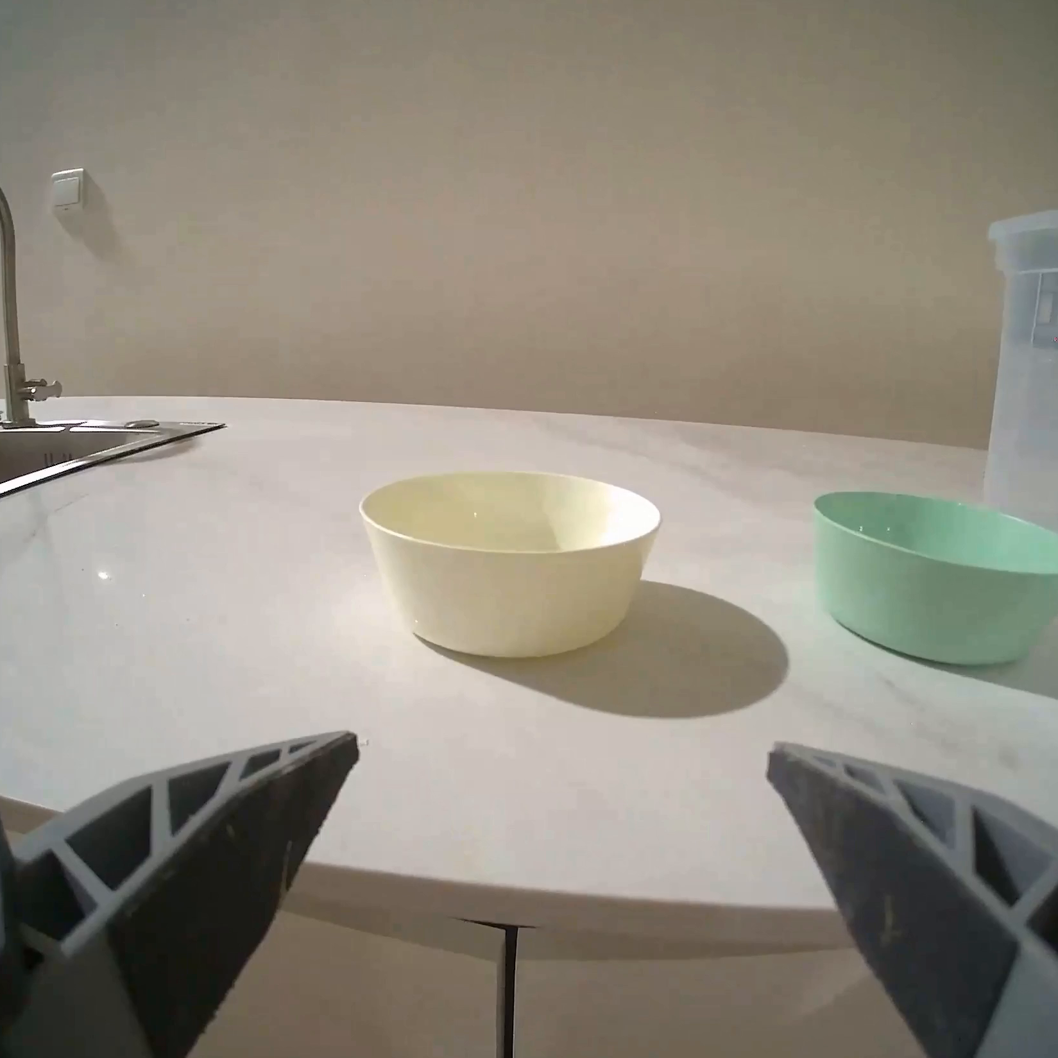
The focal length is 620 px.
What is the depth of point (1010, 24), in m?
0.876
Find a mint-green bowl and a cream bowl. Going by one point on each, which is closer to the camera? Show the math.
Mint-green bowl: at (944, 584), depth: about 22.0 cm
Cream bowl: at (509, 558), depth: about 19.7 cm
Depths: 19.7 < 22.0
Answer: cream bowl
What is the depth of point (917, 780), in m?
0.082
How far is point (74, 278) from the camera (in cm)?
108.7
